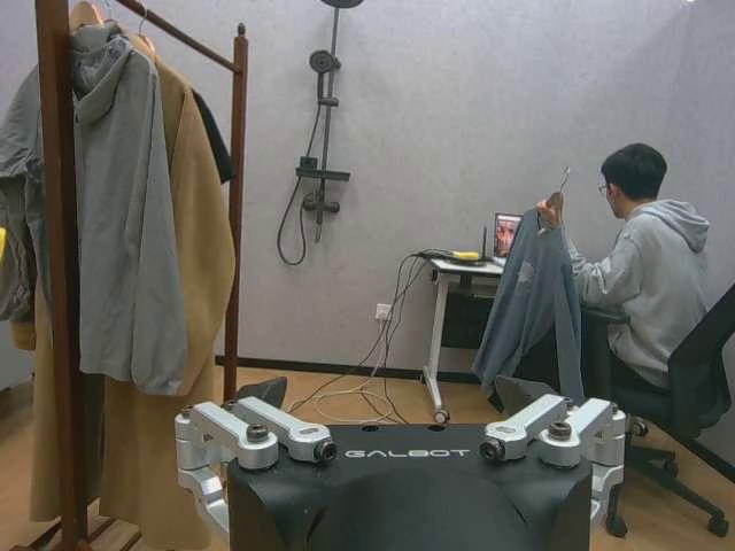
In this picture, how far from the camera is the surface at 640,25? 6.6 feet
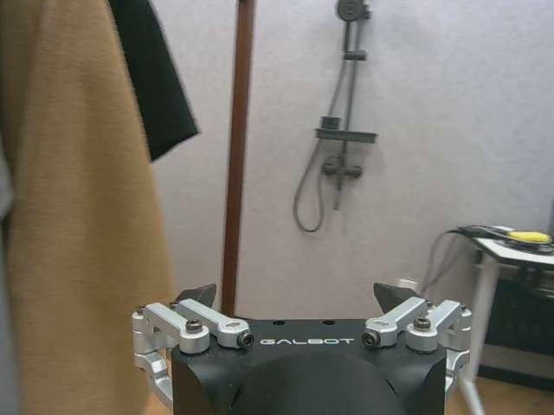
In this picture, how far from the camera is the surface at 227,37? 4.9 feet
